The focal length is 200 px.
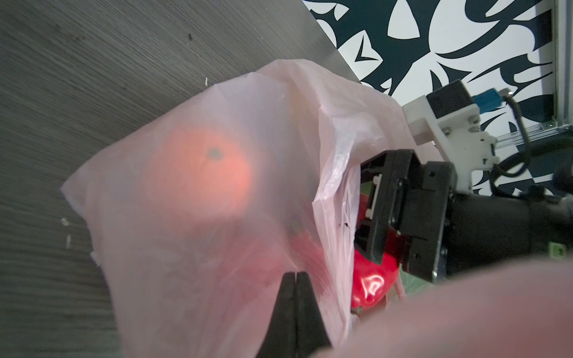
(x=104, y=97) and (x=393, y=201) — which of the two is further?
(x=104, y=97)

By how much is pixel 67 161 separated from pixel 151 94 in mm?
75

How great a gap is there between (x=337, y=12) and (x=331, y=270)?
57.6cm

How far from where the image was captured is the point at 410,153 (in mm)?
133

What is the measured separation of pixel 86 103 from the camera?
0.463ft

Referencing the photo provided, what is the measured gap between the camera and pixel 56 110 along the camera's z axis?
5.09 inches

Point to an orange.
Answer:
(198, 173)

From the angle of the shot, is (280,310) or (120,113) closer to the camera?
(280,310)

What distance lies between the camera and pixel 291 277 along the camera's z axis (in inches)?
3.46

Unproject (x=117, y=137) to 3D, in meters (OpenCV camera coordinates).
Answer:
(-0.130, -0.024, 0.148)

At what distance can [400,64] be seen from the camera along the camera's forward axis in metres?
0.592

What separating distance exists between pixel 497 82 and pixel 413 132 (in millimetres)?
699

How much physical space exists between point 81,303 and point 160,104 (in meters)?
0.140

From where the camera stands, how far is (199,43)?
224 mm

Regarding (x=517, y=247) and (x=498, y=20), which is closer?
(x=517, y=247)

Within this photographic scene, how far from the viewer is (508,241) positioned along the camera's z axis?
0.102 meters

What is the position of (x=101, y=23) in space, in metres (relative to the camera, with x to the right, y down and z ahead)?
(-0.155, -0.112, 0.161)

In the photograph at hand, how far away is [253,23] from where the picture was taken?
0.997 ft
